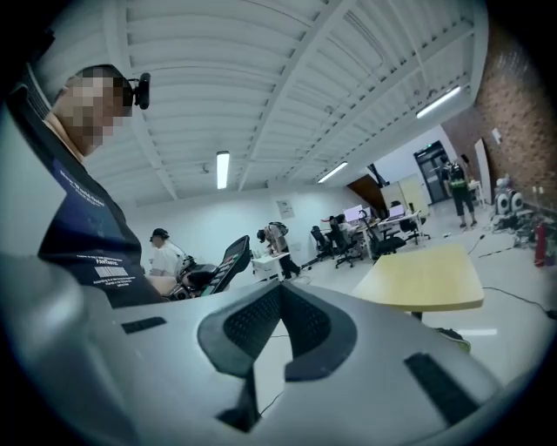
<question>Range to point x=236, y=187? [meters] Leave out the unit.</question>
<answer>3.61</answer>
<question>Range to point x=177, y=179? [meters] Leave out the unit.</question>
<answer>2.45</answer>
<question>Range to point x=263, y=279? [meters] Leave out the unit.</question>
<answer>3.31</answer>
